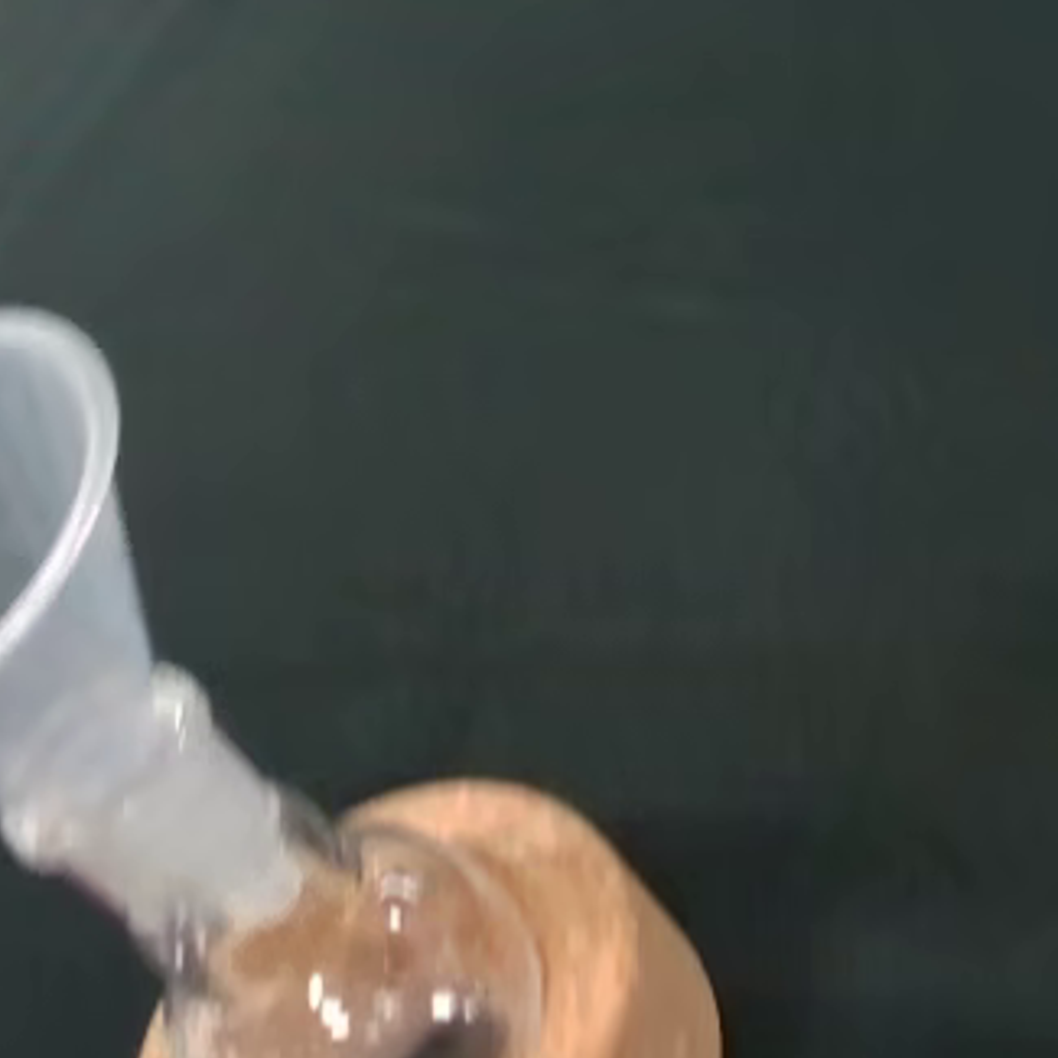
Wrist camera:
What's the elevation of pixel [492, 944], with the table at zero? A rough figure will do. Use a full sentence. Measured up from the table, pixel [492, 944] is at 4 cm.
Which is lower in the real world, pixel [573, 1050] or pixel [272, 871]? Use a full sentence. The one that's lower is pixel [573, 1050].
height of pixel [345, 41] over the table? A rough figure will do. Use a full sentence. Pixel [345, 41] is 0 cm above the table.
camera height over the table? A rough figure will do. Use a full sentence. The lens's height over the table is 23 cm.
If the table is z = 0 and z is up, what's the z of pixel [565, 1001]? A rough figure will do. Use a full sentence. Relative to the table, the height of pixel [565, 1001] is 3 cm.
